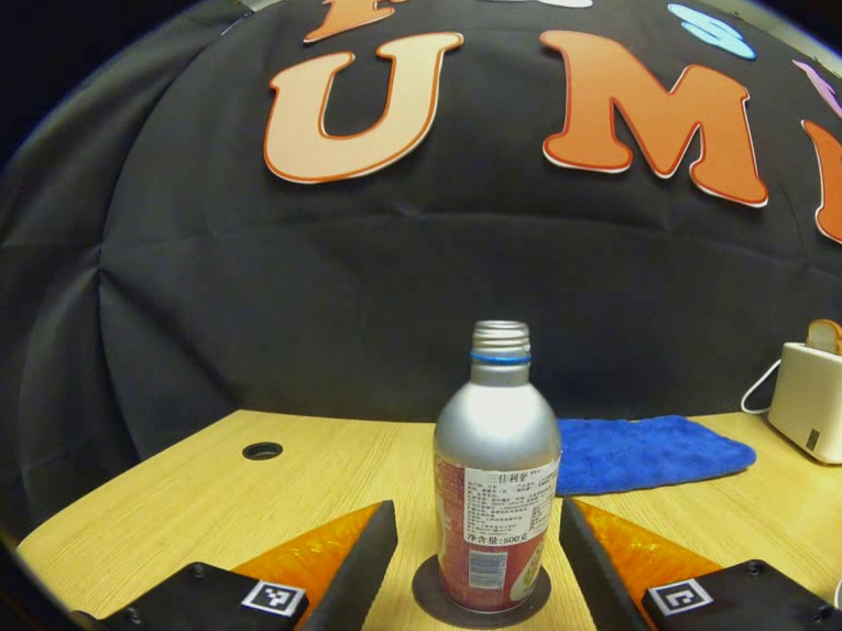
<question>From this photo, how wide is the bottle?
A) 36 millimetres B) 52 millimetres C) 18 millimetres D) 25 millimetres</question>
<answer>B</answer>
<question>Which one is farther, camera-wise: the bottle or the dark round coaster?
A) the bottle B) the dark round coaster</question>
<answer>B</answer>
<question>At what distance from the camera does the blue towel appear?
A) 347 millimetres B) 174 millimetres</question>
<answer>A</answer>
